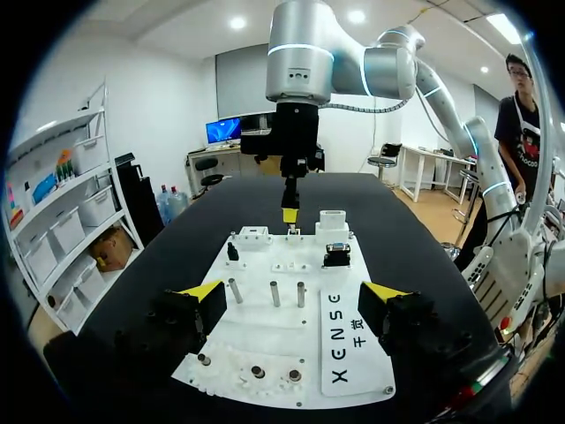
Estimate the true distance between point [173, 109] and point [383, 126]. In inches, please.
I'd say 127.6in.
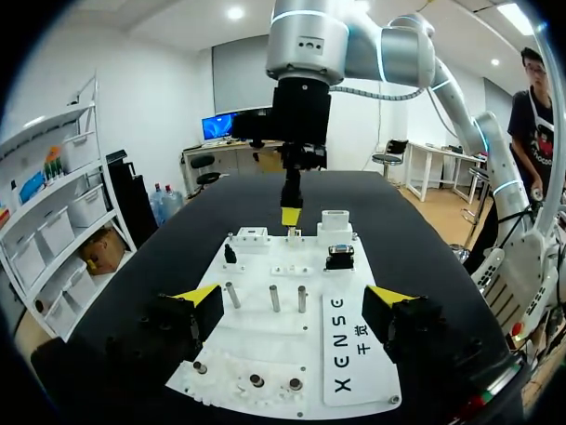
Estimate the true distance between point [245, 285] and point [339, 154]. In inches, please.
I'd say 118.2in.
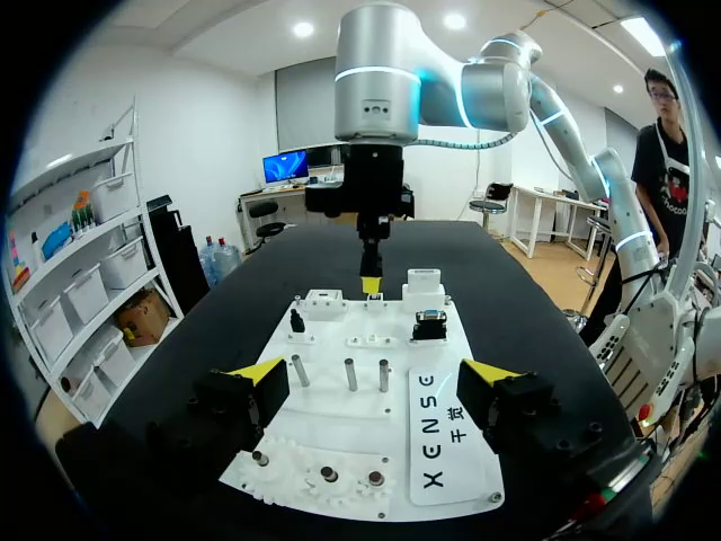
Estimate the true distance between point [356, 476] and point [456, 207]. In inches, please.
I'd say 125.2in.
